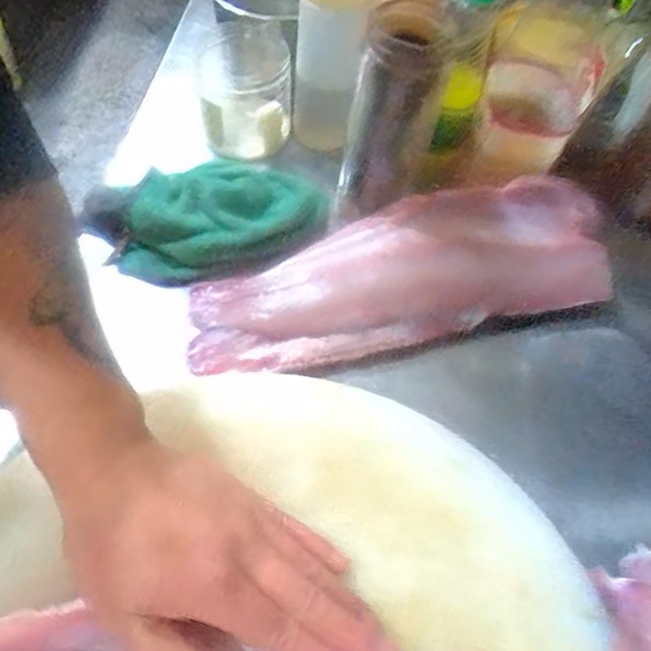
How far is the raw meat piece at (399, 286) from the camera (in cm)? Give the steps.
Endpoints: (190, 319), (600, 221)
Physical size: about 33.0 cm
Size in pixels = sqrt((600 - 190)^2 + (319 - 221)^2) = 422 px
Focal length: about 620 px
Distance = focal length * physical size / size in pixels = 620 * 33.0 / 422 = 48.5 cm
